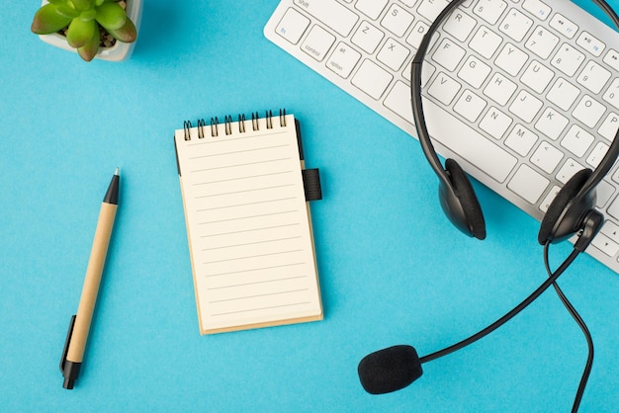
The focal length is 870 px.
depth to the black foam microphone cover = 51.4 centimeters
the black pen clip distance to camera = 55.8 centimeters
sensor-to-spiral notepad distance = 54.5 centimeters
